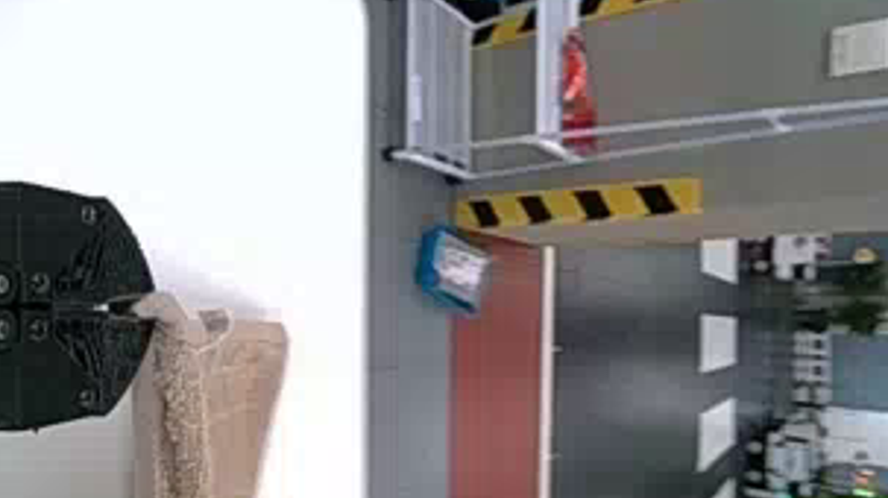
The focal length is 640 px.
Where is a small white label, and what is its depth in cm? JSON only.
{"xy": [863, 42], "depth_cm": 155.2}
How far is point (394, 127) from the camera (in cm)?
198.7
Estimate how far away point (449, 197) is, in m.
2.268
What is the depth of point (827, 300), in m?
11.650
